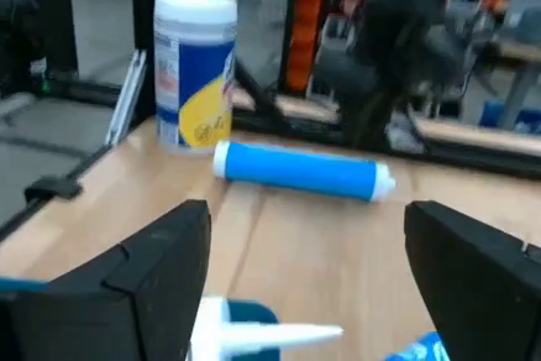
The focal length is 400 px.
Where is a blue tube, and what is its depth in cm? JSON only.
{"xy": [271, 165], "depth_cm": 49.1}
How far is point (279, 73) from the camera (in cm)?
299.3
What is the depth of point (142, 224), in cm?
42.8
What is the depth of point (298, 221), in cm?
45.6
